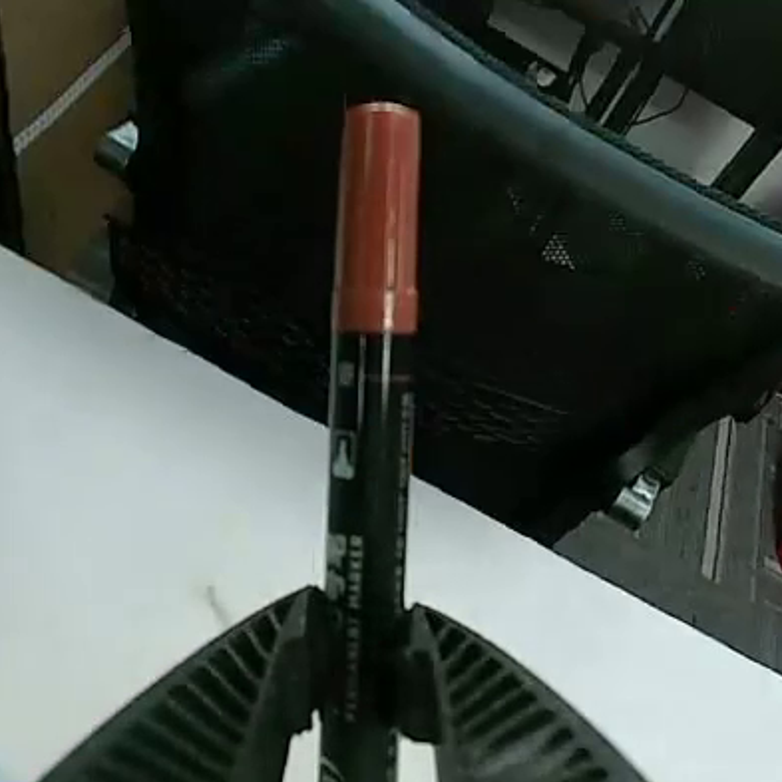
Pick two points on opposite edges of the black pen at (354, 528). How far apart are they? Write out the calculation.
Physical span: about 1.2 cm
Edges: (326, 527), (406, 530)
Span in the image = sqrt((406 - 326)^2 + (530 - 527)^2) = 80 px
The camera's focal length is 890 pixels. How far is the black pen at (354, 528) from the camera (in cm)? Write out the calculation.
Depth = focal length * physical span / span in the image = 890 * 1.2 / 80 = 13.3 cm
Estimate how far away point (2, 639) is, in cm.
37.6
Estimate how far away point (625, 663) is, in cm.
49.5
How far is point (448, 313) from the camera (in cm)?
61.8
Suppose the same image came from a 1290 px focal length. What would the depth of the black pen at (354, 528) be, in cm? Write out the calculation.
Depth = focal length * physical span / span in the image = 1290 * 1.2 / 80 = 19.4 cm
